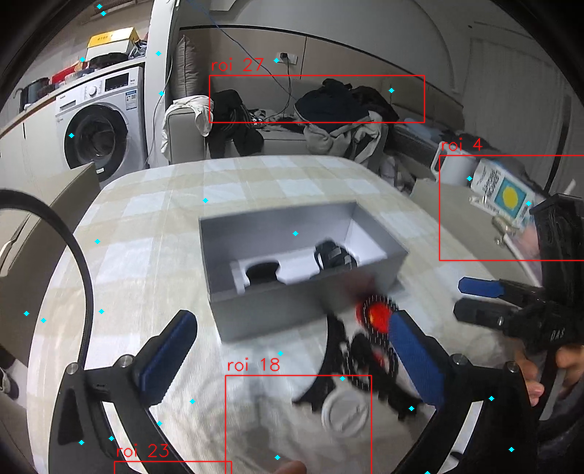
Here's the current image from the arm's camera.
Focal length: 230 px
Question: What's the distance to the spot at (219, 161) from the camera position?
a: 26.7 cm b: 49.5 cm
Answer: b

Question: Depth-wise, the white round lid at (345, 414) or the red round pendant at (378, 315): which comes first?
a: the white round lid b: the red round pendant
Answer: a

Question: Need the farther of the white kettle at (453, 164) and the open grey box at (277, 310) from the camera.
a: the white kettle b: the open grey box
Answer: a

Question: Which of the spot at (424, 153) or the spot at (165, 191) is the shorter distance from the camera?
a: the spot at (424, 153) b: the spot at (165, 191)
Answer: b

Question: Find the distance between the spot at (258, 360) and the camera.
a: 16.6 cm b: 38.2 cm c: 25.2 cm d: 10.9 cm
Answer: a

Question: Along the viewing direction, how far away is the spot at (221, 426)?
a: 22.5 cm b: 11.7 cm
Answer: b

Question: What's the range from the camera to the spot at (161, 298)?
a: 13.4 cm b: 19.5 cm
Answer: b

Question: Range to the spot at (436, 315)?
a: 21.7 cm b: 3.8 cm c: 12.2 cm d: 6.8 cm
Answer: a

